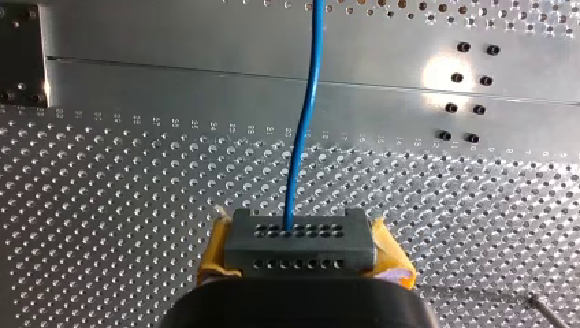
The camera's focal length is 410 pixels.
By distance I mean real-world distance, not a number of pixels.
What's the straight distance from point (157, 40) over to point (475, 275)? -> That's roughly 0.442 metres.
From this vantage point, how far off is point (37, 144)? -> Roughly 0.442 metres from the viewpoint.
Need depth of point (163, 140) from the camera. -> The depth is 0.441 metres.
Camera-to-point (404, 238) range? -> Maybe 0.479 metres.
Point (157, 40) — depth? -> I'd estimate 0.411 metres.
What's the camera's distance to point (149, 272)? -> 0.490 metres, roughly.
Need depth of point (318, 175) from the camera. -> I'd say 0.458 metres.
